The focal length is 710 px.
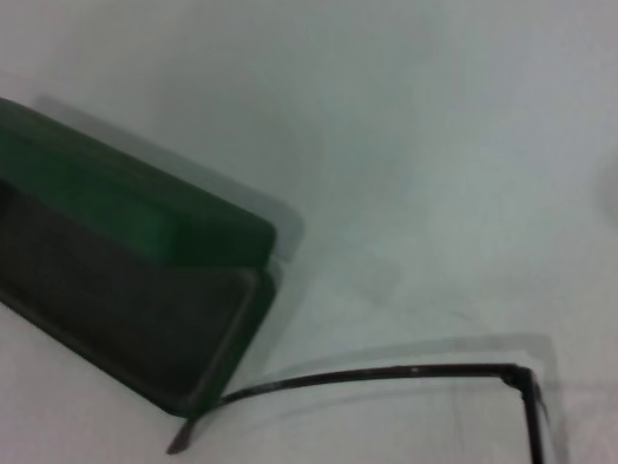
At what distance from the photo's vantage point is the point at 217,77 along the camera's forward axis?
1.146 ft

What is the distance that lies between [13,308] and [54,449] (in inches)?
2.73

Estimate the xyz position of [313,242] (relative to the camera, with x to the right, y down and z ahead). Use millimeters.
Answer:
(2, 5, 303)

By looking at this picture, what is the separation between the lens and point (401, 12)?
1.049 ft

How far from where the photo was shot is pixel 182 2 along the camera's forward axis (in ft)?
1.22

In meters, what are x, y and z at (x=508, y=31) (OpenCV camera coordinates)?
(0.083, -0.083, 0.295)

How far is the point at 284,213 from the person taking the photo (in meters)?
0.31

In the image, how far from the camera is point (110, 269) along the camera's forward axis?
12.96 inches

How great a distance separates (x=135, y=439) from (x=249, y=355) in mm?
60

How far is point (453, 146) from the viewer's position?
28.9cm

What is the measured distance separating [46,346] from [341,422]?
14.6 centimetres

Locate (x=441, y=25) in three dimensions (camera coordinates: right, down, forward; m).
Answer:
(0.058, -0.090, 0.310)

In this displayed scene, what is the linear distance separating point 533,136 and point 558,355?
0.09 m

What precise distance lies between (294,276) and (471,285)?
0.07m

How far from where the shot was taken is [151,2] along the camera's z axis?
1.248 ft

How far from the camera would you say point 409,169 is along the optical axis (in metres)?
0.29

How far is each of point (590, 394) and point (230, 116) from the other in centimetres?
19.6

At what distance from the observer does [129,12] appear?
383mm
